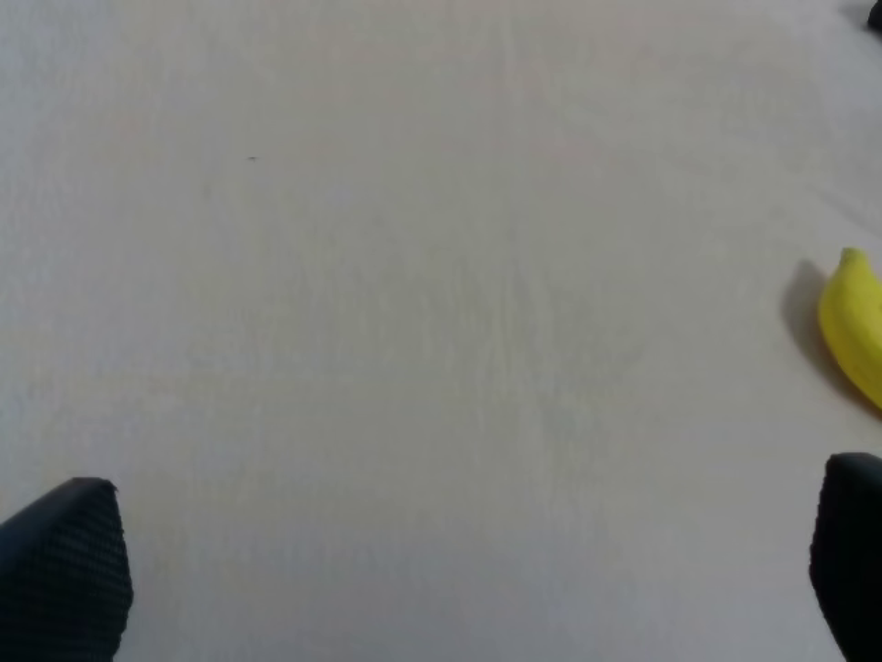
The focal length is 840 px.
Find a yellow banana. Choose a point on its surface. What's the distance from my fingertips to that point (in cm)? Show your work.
Where the fingertips would meet: pixel (470, 528), depth ≈ 12.0 cm
Yellow banana: pixel (849, 309), depth ≈ 38.4 cm
Ahead = object depth − fingertip depth = 38.4 − 12.0 = 26.4 cm
Right of the fingertips ≈ 17.9 cm
Down from the fingertips ≈ -3.8 cm
Total distance = √(ahead² + right² + down²) = √(26.4² + 17.9² + (-3.8)²) = 32.1 cm
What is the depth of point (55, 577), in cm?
10.0
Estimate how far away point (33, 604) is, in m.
0.096
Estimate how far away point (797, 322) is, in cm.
41.0
